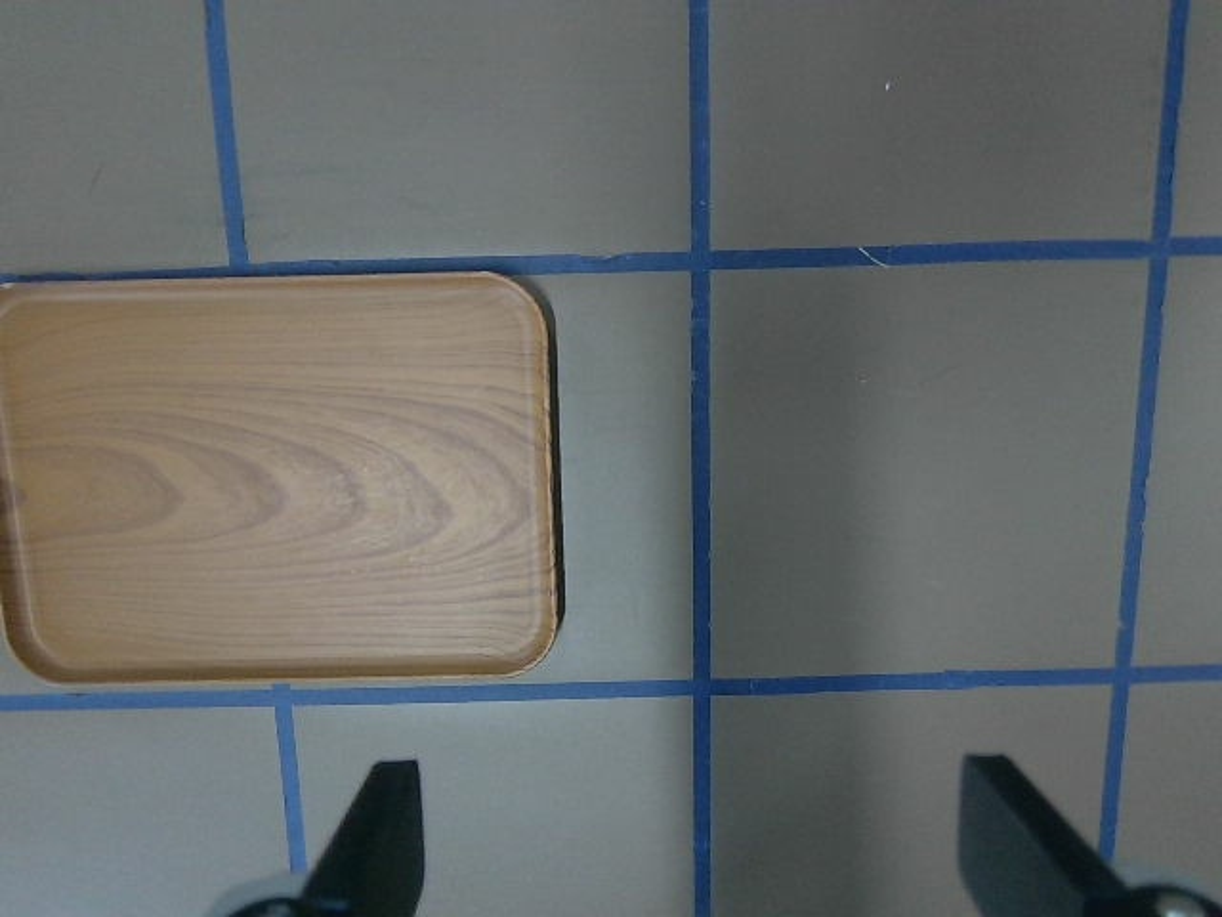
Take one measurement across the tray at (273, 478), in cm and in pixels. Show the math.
Actual size ~ 22.4 cm
Edges: (272, 280), (280, 677)
Size in the image = sqrt((280 - 272)**2 + (677 - 280)**2) = 397 px
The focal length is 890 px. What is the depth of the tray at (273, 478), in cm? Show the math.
Distance = focal length * actual size / size in the image = 890 * 22.4 / 397 = 50.2 cm
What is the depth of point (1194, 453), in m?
0.49
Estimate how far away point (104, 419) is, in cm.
48.0
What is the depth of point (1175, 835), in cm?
53.0
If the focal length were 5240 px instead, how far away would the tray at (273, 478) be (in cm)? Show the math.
Distance = focal length * actual size / size in the image = 5240 * 22.4 / 397 = 295.7 cm
